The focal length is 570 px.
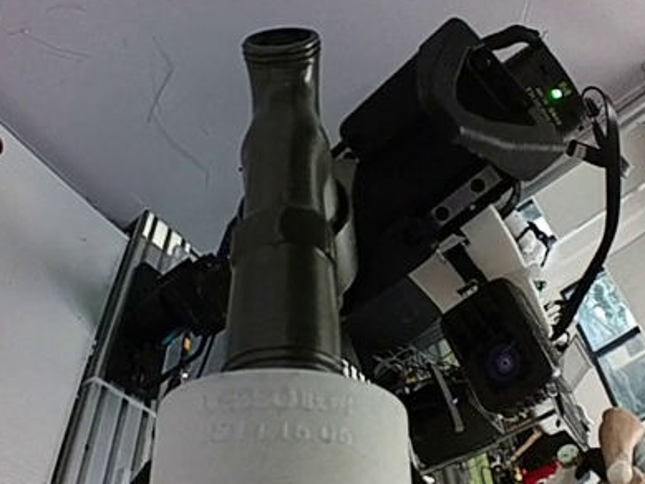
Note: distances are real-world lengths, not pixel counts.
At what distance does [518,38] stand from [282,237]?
23.8cm

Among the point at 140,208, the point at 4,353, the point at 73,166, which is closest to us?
the point at 4,353

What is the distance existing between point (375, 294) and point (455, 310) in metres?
0.04

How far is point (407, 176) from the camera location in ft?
0.78

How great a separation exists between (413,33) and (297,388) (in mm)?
657

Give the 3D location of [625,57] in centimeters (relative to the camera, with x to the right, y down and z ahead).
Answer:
(42.7, -24.7, 68.1)

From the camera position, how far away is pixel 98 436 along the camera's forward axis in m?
0.54

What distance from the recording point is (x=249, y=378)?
65 mm

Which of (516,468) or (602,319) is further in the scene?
(602,319)

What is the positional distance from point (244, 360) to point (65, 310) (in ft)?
1.97

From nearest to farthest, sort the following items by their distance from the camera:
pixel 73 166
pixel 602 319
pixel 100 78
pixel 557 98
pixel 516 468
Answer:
pixel 557 98 → pixel 100 78 → pixel 73 166 → pixel 516 468 → pixel 602 319

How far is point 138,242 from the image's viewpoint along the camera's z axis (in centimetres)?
76.3

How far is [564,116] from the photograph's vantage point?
10.60 inches

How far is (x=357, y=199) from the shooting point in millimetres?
250

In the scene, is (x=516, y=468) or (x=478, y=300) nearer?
(x=478, y=300)

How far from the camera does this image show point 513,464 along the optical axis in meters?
3.95

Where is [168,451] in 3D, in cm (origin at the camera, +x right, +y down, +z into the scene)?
(-1.9, 2.6, 6.5)

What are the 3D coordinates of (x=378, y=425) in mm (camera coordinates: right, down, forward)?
(7, 23, 67)

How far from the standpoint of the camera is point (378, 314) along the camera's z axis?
5.608 ft

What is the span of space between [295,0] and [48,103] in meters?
0.36

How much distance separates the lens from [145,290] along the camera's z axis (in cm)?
70.4

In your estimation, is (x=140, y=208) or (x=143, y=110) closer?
(x=143, y=110)

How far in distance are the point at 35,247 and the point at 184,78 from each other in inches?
11.08
